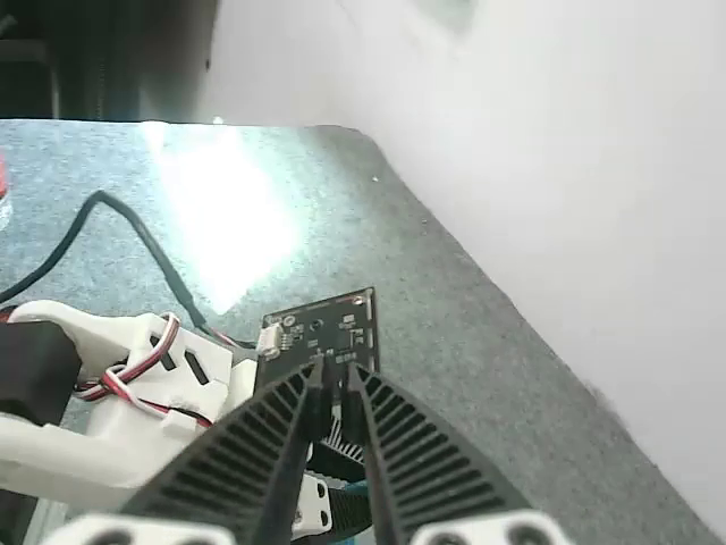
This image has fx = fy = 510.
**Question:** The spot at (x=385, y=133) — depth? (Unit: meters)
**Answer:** about 0.776 m

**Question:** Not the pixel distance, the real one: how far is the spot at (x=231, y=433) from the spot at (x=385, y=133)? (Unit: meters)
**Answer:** about 0.723 m

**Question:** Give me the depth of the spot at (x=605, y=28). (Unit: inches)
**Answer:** about 20.2 in

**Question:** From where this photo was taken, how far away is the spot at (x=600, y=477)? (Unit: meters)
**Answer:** about 0.463 m

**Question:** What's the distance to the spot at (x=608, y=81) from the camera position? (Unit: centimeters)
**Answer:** about 51.9 cm

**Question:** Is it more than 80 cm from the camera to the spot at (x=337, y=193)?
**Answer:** no

